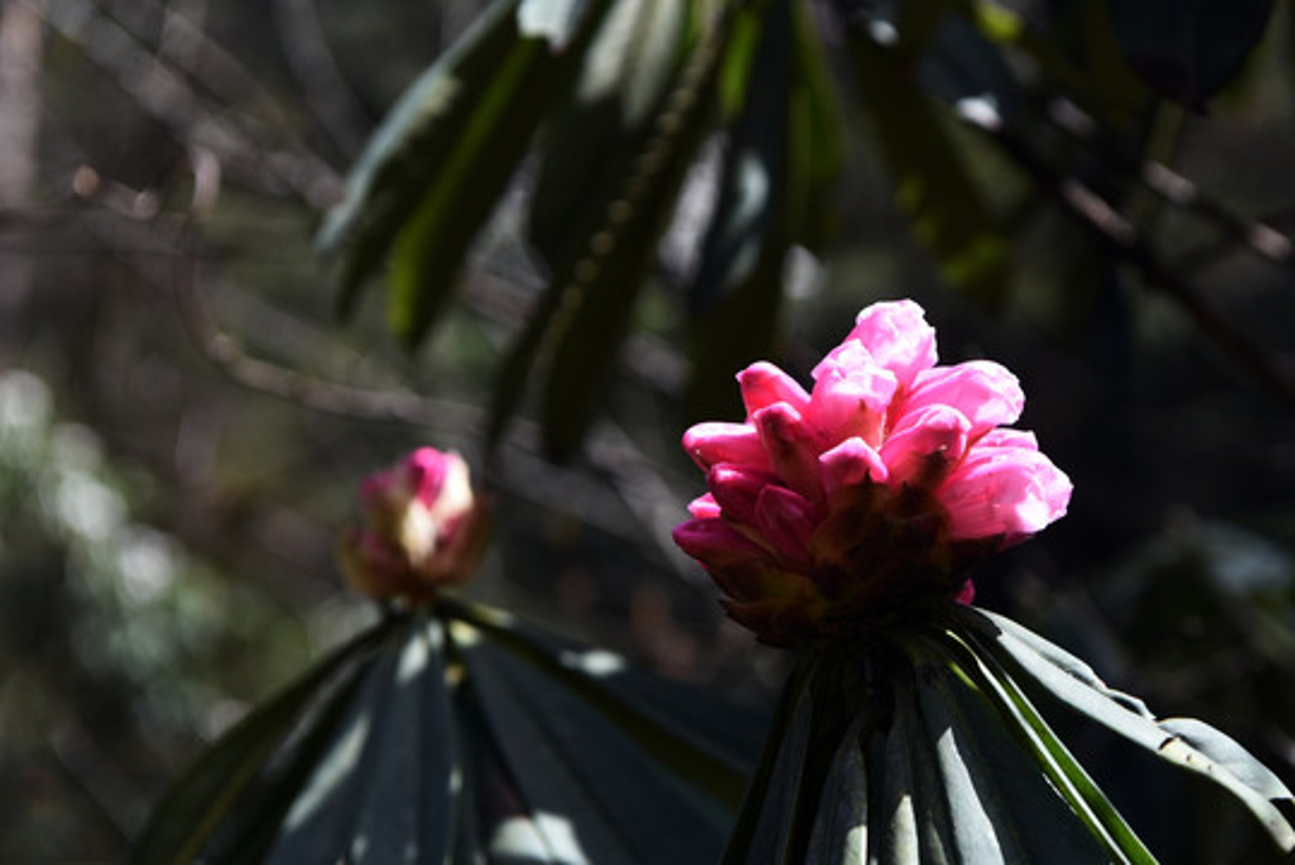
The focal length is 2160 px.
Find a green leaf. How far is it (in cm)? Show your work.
Location: (640, 705)
Edges: (448, 599), (750, 765)
Size in the image = √((750 − 448)² + (765 − 599)²) = 345 px
Physical size ≈ 8.2 cm
Distance from the camera = focal length × physical size ÷ size in the image = 2160 × 8.2 ÷ 345 = 51.3 cm
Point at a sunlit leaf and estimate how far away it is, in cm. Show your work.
Location: (931, 174)
Edges: (856, 30), (995, 303)
Size in the image = √((995 − 856)² + (303 − 30)²) = 306 px
Physical size ≈ 10.0 cm
Distance from the camera = focal length × physical size ÷ size in the image = 2160 × 10.0 ÷ 306 = 70.6 cm
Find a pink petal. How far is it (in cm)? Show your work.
Location: (1005, 493)
Edges: (940, 500), (1070, 484)
Size in the image = √((1070 − 940)² + (500 − 484)²) = 131 px
Physical size ≈ 2.4 cm
Distance from the camera = focal length × physical size ÷ size in the image = 2160 × 2.4 ÷ 131 = 39.6 cm
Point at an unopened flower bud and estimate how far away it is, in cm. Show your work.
Location: (416, 529)
Edges: (373, 597), (460, 457)
Size in the image = √((460 − 373)² + (597 − 457)²) = 165 px
Physical size ≈ 4.1 cm
Distance from the camera = focal length × physical size ÷ size in the image = 2160 × 4.1 ÷ 165 = 53.7 cm
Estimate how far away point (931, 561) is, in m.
0.409
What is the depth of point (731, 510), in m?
0.412
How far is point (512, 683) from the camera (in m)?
0.506
